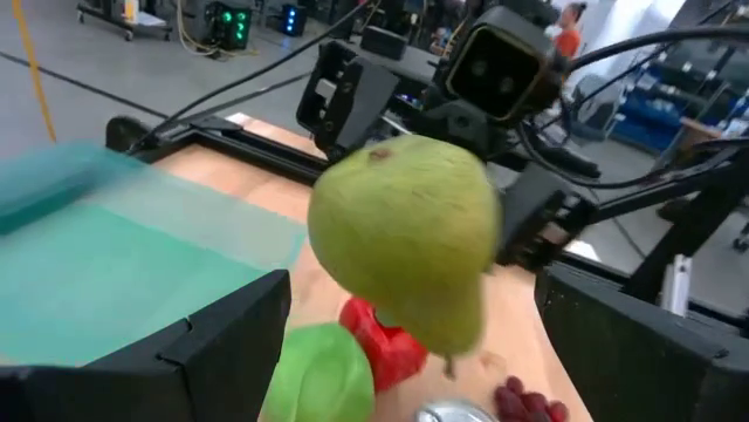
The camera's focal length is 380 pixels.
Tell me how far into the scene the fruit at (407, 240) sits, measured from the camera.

approx. 12.5 centimetres

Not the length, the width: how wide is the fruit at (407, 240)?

approx. 7.0 centimetres

